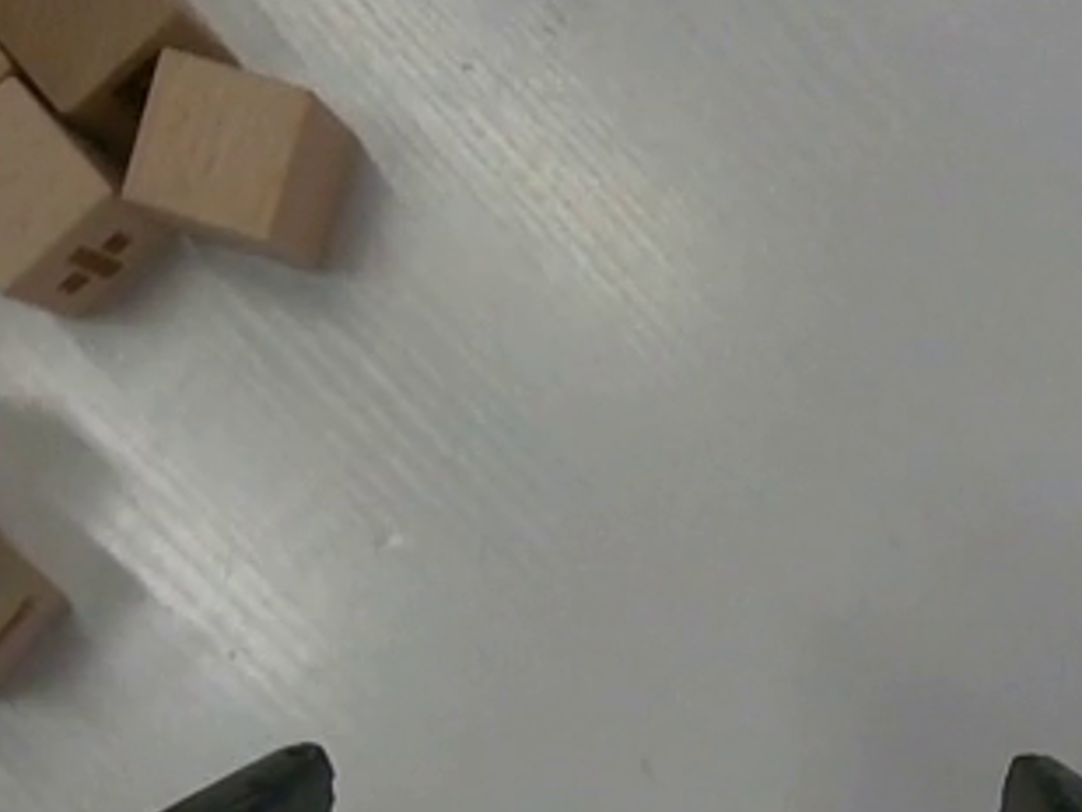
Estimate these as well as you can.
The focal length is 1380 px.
I'm curious how wide the plain light-tan wooden cube at [243, 162] is. Answer in cm. A rough figure will do.
4 centimeters
What's the camera's distance to the plain light-tan wooden cube at [243, 162]? Answer in cm. A rough figure will do.
25 centimeters
